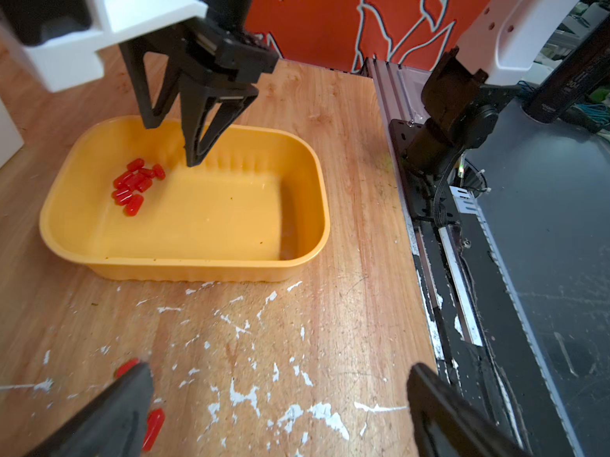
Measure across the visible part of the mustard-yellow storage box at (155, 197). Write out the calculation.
True size: about 25.0 cm
Endpoints: (47, 195), (328, 202)
Size in pixels = sqrt((328 - 47)^2 + (202 - 195)^2) = 281 px
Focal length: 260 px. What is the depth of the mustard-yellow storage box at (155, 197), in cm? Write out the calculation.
Distance from the camera = focal length * true size / size in pixels = 260 * 25.0 / 281 = 23.1 cm
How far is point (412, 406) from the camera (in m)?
0.091
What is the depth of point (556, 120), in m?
0.567
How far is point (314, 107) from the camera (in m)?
0.459
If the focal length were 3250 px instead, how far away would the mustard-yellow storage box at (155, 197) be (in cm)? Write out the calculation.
Distance from the camera = focal length * true size / size in pixels = 3250 * 25.0 / 281 = 289.1 cm
